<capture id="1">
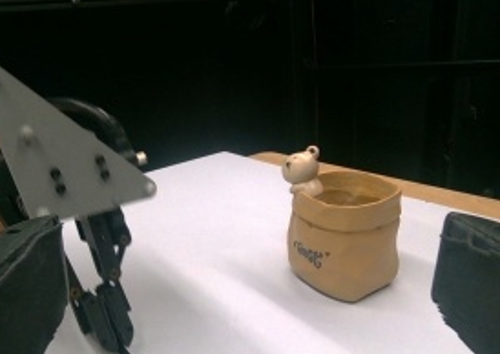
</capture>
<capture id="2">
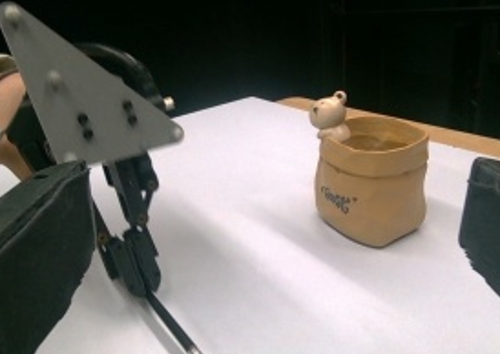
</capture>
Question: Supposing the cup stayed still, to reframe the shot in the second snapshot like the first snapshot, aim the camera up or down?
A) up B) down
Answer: A

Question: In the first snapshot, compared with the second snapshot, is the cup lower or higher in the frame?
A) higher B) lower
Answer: B

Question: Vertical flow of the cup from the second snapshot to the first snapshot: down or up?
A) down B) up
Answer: A

